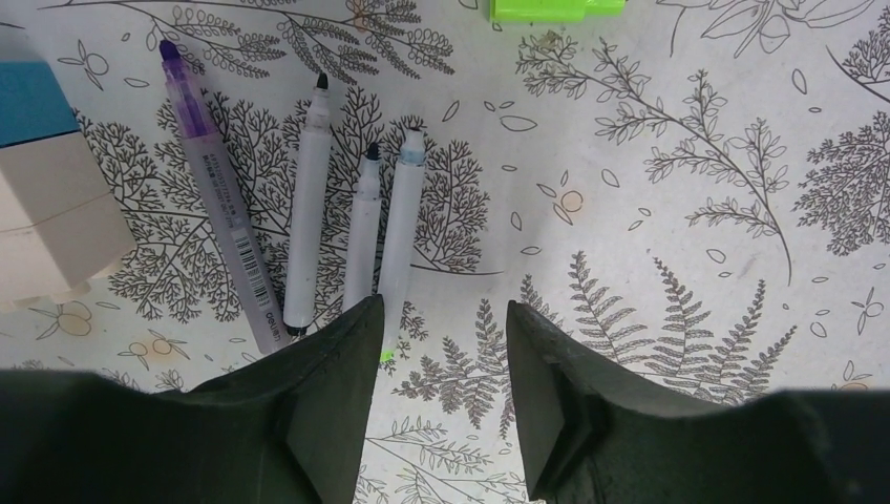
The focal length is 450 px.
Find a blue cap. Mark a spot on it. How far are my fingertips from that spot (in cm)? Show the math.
Where the fingertips would meet: pixel (440, 313), depth ≈ 14.9 cm
Blue cap: pixel (35, 109), depth ≈ 12.0 cm
Forward = object depth - fingertip depth = 12.0 - 14.9 = -2.9 cm
Right of the fingertips ≈ -10.8 cm
Down from the fingertips ≈ -5.8 cm
Distance = √(forward² + right² + down²) = √((-2.9)² + (-10.8)² + (-5.8)²) = 12.6 cm
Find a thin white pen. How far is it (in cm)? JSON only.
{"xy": [306, 215], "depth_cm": 14.0}
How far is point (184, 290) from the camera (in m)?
0.157
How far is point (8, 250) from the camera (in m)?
0.116
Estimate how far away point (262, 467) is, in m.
0.059
